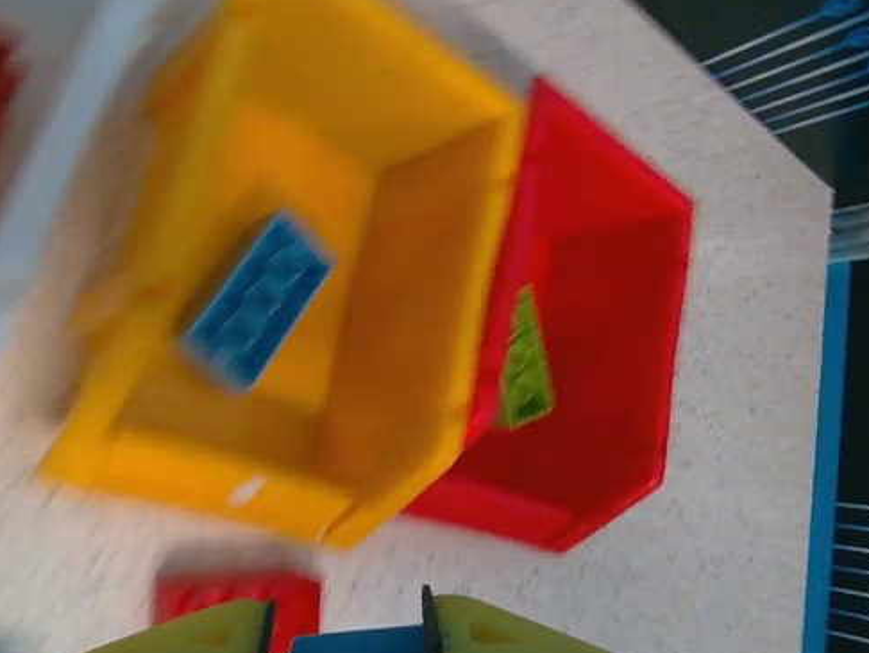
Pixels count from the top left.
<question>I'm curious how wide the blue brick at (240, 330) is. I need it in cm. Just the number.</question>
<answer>3.0</answer>
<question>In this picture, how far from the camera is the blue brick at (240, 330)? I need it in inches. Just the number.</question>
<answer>10.0</answer>
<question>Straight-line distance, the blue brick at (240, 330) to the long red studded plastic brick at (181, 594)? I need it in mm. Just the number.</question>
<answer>96</answer>
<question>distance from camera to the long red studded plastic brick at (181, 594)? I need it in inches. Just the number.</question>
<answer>9.6</answer>
